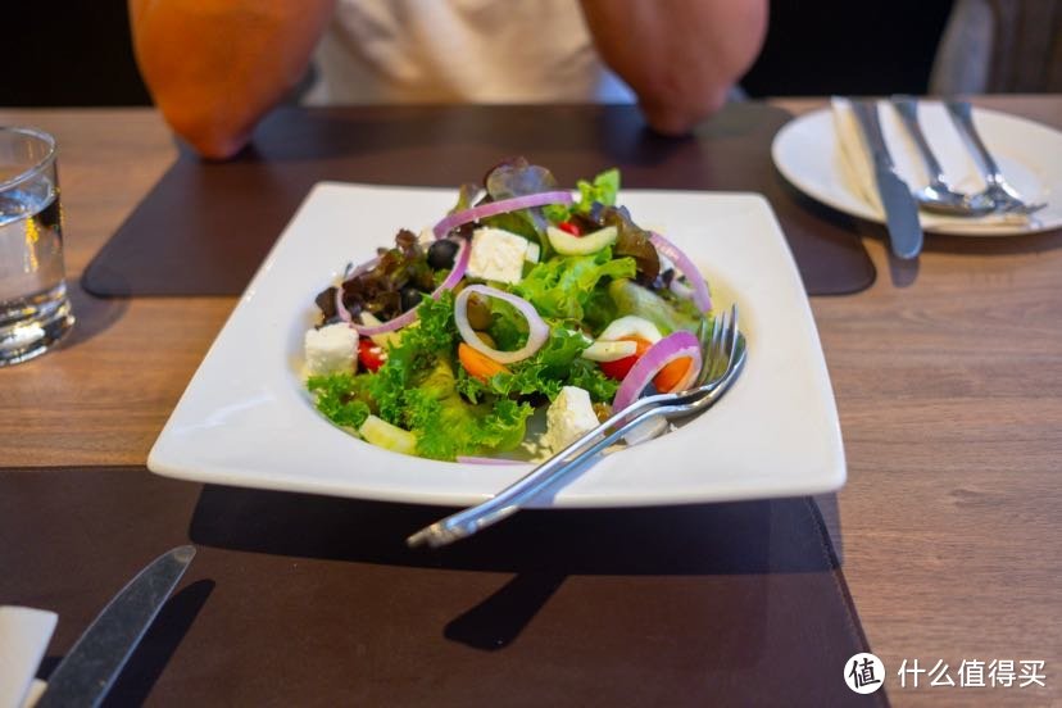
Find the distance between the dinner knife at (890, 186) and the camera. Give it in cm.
84.2 cm
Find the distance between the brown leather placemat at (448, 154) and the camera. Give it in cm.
94.7 cm
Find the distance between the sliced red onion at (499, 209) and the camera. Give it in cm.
70.5 cm
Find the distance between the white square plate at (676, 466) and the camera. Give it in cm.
59.1 cm
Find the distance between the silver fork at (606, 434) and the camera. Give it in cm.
60.7 cm
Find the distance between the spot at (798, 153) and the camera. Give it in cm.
90.9 cm
